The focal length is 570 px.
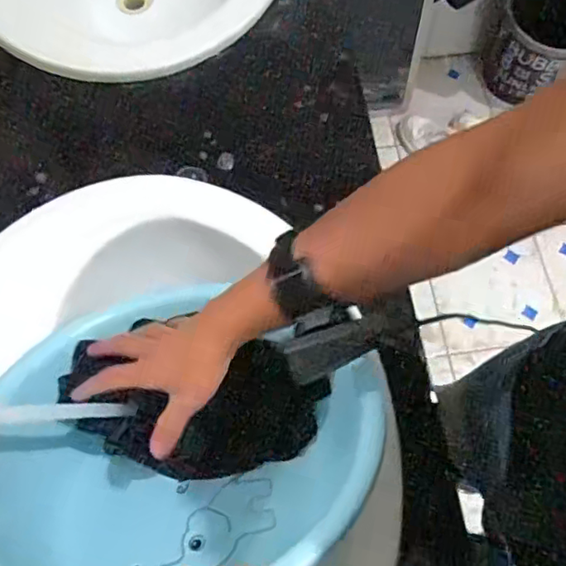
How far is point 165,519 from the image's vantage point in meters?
0.525

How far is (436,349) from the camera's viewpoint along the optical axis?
4.536 ft

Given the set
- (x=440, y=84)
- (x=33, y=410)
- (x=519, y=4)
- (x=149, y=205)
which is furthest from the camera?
(x=440, y=84)

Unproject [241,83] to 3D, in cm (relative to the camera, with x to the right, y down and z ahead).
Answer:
(-5.1, -24.8, 68.7)

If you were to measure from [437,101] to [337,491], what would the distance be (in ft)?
4.533

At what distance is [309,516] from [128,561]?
0.510 ft

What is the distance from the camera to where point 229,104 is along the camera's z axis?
66.9 cm

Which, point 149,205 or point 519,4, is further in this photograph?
point 519,4

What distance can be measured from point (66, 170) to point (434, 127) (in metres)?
1.133

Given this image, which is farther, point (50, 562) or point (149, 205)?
point (149, 205)

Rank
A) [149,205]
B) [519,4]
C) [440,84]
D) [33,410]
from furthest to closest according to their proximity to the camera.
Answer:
[440,84] → [519,4] → [149,205] → [33,410]

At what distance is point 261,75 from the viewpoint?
2.289 ft

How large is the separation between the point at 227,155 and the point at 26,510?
0.401m

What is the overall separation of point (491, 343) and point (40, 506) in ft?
3.654

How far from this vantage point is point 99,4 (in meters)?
0.869

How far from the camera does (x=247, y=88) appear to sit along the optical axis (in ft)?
2.245

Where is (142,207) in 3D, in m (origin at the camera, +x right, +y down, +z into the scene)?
(-0.148, -0.083, 0.603)

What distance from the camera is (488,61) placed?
5.297 feet

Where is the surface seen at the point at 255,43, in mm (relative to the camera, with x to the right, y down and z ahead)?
(-36, -316, 729)

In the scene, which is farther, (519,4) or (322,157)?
(519,4)

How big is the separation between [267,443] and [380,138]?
3.881ft

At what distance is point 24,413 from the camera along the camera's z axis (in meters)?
0.425

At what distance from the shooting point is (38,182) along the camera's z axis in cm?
64.6
